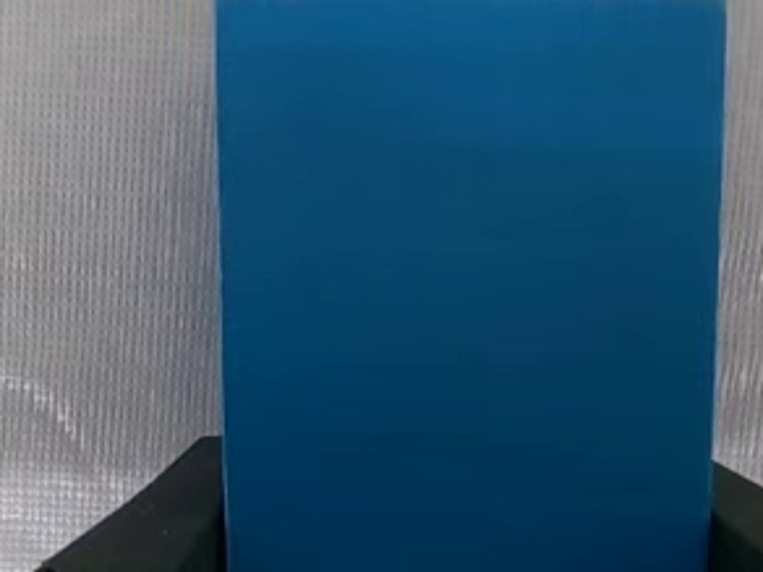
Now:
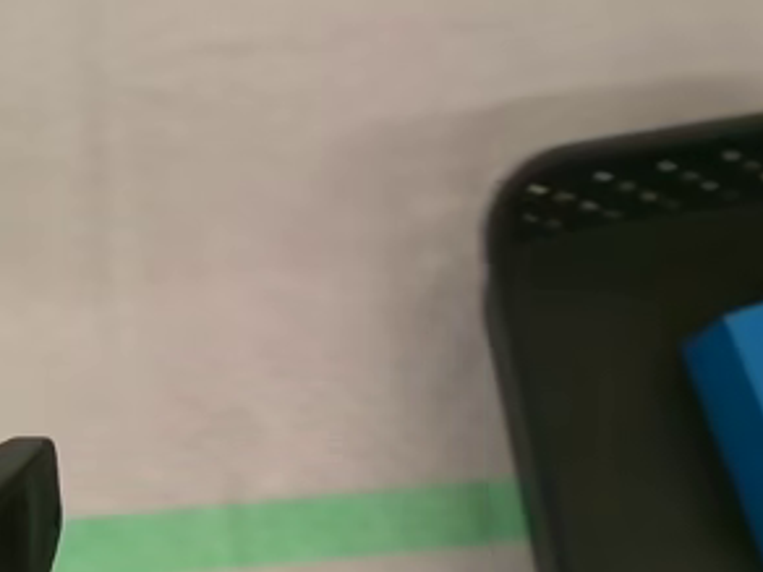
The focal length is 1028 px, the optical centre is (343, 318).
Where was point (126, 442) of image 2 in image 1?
out of view
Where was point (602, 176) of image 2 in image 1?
out of view
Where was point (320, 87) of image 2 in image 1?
out of view
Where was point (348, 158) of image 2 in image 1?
out of view
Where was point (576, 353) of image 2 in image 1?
out of view
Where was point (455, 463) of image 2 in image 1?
out of view
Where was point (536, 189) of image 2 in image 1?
out of view
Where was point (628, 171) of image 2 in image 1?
out of view
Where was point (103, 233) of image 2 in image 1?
out of view
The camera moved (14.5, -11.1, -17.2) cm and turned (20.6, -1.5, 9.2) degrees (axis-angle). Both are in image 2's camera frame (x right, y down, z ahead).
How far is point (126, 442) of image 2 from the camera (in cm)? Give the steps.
Match in image 1: out of view, so can't triangulate
Estimated depth ~ 31.2 cm
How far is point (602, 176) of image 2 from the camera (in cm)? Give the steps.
Match in image 1: out of view, so can't triangulate
Estimated depth ~ 28.5 cm
